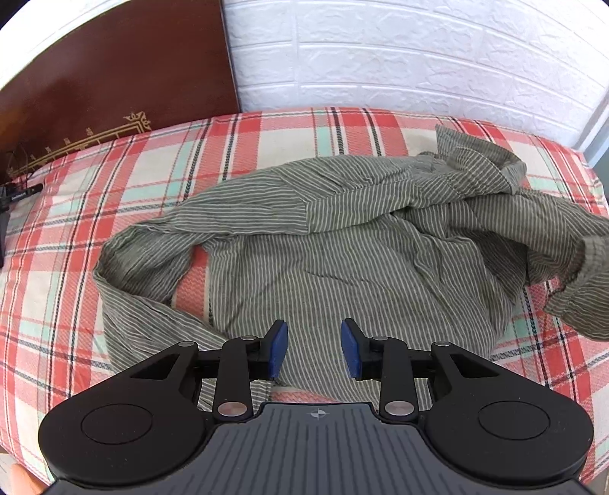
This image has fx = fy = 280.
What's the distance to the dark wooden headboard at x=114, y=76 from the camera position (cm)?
29.4cm
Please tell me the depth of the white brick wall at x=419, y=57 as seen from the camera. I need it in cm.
33.3cm
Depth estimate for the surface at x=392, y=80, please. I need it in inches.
14.8in
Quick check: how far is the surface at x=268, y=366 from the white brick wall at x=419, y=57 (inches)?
17.8in
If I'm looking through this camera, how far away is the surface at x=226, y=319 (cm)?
24.5cm
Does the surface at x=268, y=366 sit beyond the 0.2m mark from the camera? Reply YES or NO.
NO
